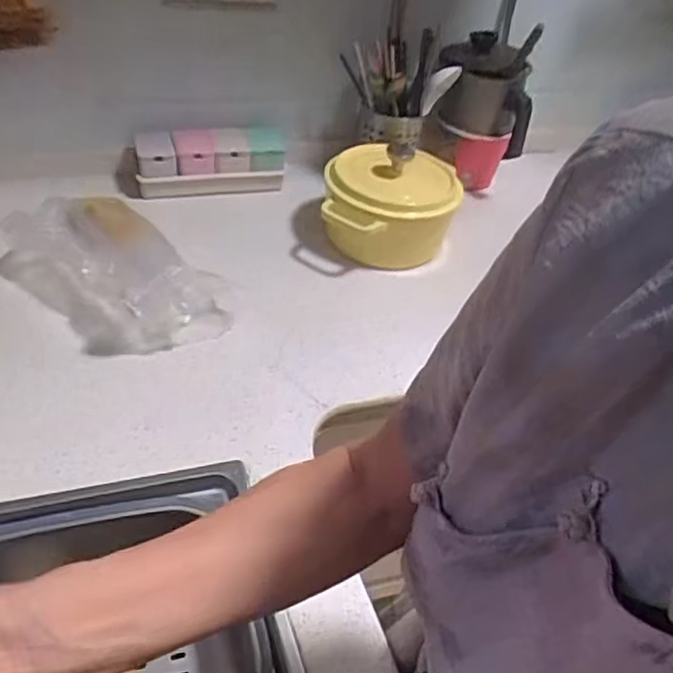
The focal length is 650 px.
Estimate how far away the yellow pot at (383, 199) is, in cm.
100.2
